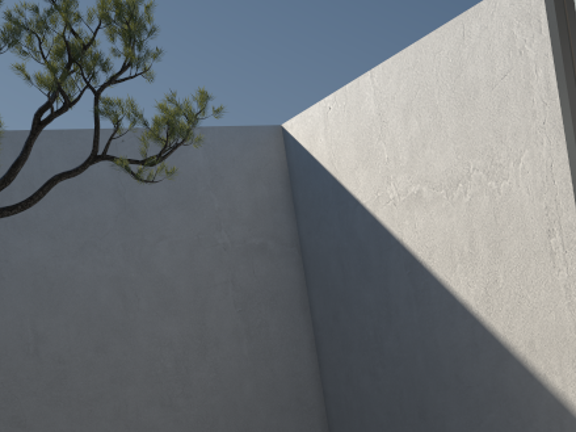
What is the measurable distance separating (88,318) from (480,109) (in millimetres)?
2853

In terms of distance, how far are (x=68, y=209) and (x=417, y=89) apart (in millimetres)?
2359

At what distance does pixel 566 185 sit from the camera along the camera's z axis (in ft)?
18.7

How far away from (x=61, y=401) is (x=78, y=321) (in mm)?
518

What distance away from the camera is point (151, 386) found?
7.56 meters

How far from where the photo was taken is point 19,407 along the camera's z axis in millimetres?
7171

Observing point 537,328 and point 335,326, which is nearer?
point 537,328

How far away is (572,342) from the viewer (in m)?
5.69

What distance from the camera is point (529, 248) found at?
5971mm

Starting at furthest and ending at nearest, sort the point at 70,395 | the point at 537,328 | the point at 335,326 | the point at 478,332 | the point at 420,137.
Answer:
1. the point at 335,326
2. the point at 70,395
3. the point at 420,137
4. the point at 478,332
5. the point at 537,328

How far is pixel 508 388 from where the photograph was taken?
6178 mm

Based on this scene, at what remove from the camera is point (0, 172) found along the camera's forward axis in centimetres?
744

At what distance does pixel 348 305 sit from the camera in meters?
7.69

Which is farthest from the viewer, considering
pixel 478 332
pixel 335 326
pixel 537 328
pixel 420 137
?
pixel 335 326

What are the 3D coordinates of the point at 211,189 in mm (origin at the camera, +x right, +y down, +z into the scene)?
(-508, -168, 8037)

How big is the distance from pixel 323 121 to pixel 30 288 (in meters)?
2.16

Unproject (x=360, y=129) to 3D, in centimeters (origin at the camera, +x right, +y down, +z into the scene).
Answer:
(46, -54, 742)

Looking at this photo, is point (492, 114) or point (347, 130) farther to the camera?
point (347, 130)

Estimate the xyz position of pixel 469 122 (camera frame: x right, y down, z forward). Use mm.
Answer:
(984, -504, 6389)

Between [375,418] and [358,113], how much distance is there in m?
1.94

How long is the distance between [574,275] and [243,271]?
9.53 ft

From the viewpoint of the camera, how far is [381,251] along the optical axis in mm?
7275

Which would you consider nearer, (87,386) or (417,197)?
(417,197)
